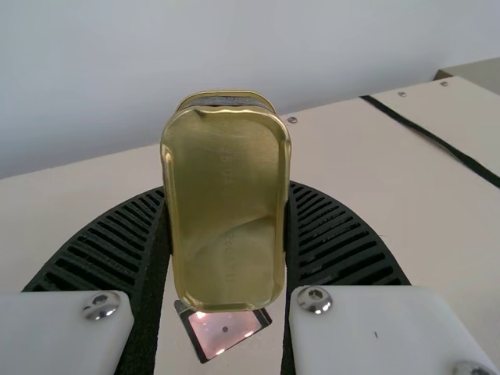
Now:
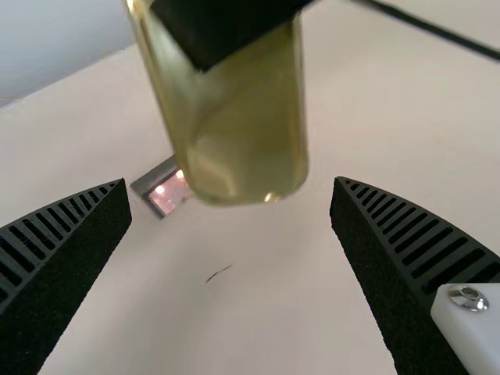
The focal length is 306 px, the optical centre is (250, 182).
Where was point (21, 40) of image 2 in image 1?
[103, 110]
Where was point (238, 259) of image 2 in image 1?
out of view
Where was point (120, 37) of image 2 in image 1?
hidden
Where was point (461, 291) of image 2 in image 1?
on the gripper
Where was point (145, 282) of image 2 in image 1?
out of view
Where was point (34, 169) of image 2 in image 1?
hidden
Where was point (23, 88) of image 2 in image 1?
[85, 152]
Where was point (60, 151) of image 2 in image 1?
hidden
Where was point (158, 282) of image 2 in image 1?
out of view
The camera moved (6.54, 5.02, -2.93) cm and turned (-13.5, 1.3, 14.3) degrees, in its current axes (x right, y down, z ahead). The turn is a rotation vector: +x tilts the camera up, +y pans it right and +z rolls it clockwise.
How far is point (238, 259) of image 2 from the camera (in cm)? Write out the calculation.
In image 1: out of view, so can't triangulate
Estimated depth ≈ 24.4 cm
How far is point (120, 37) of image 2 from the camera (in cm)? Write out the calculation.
In image 1: hidden, so can't triangulate
Estimated depth ≈ 43.6 cm
